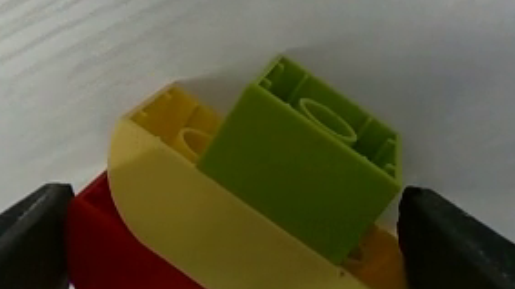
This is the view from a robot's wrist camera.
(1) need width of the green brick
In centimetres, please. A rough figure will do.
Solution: ~3 cm
